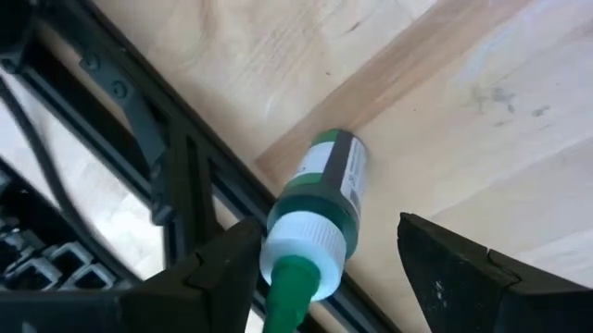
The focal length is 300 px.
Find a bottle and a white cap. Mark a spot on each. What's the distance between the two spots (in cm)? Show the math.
Bottle: pixel (313, 217), depth ≈ 10.6 cm
White cap: pixel (306, 236), depth ≈ 9.8 cm
Gap across the image ≈ 0.6 cm
Depth gap = 10.6 - 9.8 = 0.8 cm
Straight-line distance = √(gap across the image² + depth gap²) = √(0.6² + 0.8²) = 1.0 cm
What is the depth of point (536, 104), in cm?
14.5
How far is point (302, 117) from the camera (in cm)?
18.5
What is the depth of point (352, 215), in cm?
11.7
